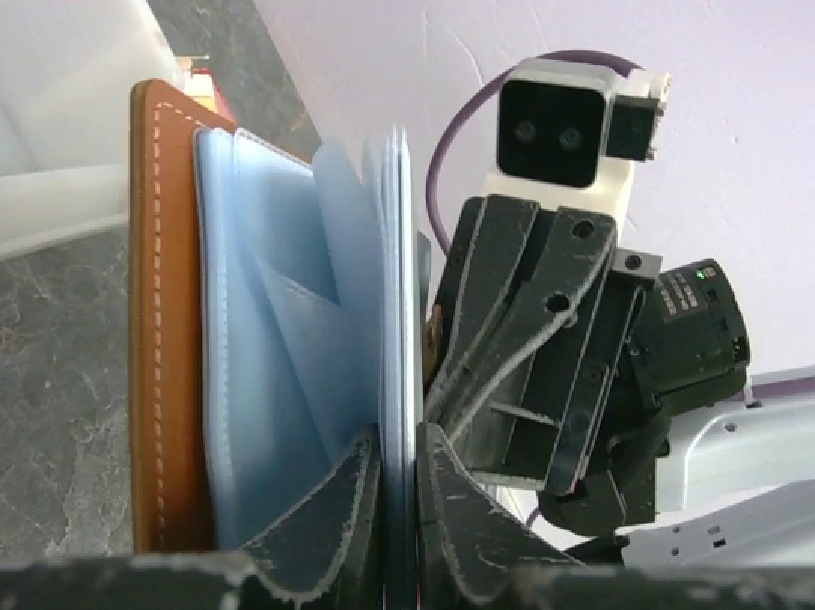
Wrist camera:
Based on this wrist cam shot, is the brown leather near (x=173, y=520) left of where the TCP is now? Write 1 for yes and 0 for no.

1

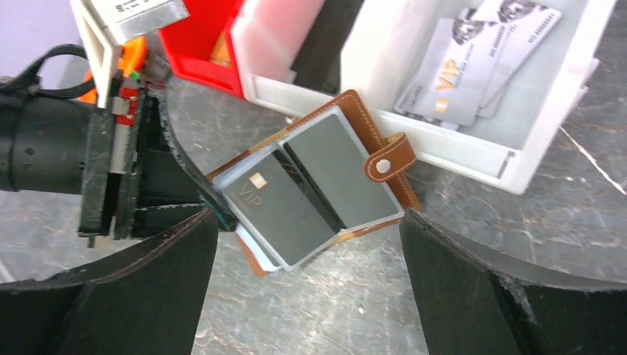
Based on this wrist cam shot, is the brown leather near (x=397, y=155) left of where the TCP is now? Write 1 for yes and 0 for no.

0

